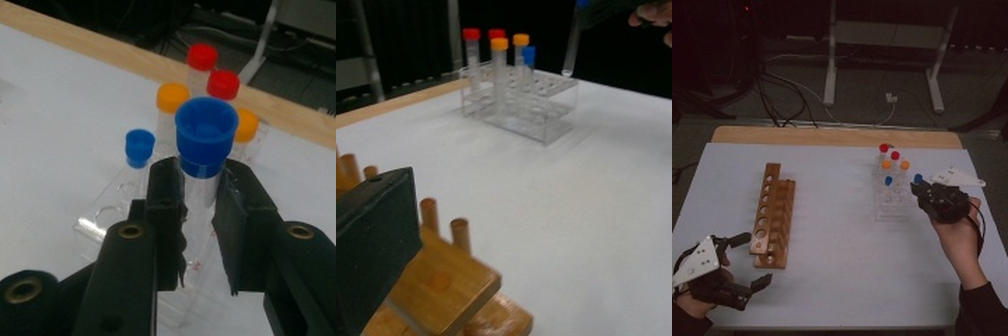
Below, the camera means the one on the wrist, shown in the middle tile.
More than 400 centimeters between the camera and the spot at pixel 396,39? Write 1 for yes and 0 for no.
0
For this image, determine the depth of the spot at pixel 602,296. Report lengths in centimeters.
The spot at pixel 602,296 sits about 21.3 centimeters away.
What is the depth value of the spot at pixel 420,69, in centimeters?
It's about 257.6 centimeters away.
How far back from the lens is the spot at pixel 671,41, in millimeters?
That's 339 millimeters.
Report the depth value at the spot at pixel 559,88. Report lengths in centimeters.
38.5 centimeters, roughly.
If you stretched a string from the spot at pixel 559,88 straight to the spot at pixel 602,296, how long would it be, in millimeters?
Best guess: 259 millimeters.
